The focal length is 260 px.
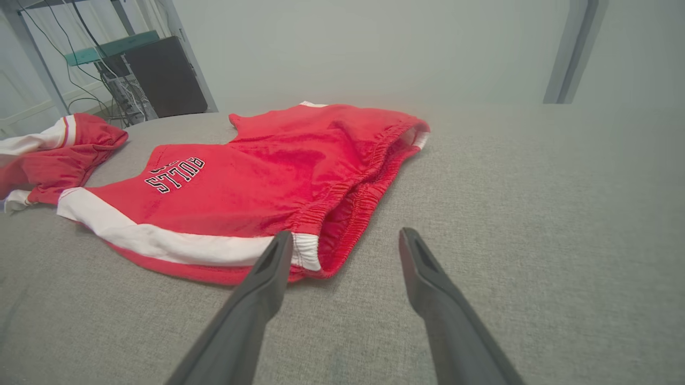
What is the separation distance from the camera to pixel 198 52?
77.5cm

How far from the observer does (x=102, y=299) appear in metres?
0.202

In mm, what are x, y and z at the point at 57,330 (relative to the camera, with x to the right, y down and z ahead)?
(-220, 90, 193)

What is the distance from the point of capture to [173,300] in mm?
190

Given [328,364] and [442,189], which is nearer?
[328,364]

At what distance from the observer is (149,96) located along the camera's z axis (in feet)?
4.078

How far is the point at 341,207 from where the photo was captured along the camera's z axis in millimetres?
206

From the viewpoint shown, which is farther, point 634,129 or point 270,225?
point 634,129

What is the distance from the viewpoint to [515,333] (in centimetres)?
14.3

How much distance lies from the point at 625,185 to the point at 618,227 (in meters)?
0.058

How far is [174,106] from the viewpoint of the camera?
1.420 metres

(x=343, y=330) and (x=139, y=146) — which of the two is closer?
(x=343, y=330)

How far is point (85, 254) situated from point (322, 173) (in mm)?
236

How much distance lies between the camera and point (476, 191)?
221mm

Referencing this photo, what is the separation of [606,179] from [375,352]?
0.241 m

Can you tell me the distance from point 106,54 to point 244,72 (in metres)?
0.743

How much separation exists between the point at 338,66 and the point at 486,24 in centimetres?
34.6

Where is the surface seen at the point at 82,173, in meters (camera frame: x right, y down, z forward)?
(-0.347, -0.055, 0.341)

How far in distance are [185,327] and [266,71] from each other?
76.2 cm

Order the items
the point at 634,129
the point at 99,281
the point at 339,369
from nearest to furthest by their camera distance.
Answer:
1. the point at 339,369
2. the point at 99,281
3. the point at 634,129

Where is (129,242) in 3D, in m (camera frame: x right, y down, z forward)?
(-0.179, 0.024, 0.217)

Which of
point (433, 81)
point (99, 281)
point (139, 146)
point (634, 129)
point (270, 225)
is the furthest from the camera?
point (433, 81)

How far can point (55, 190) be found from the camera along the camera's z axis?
1.007 feet
